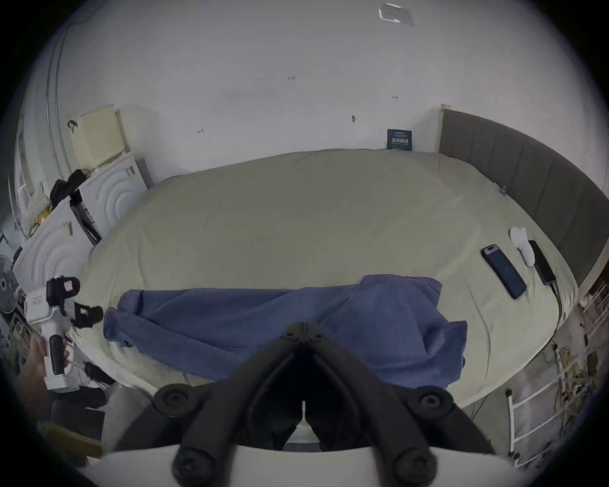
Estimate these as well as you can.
Prompt: Tell me the distance from the viewpoint to point (283, 351). (Unit: m) Answer in a sentence.
Response: Its depth is about 0.072 m.

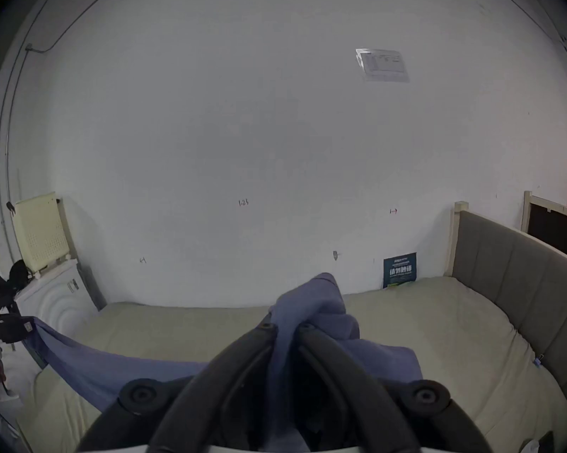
Prompt: Tell me the distance from the viewpoint to point (218, 194). (Unit: m) Answer in a sentence.
Response: Its depth is about 0.773 m.

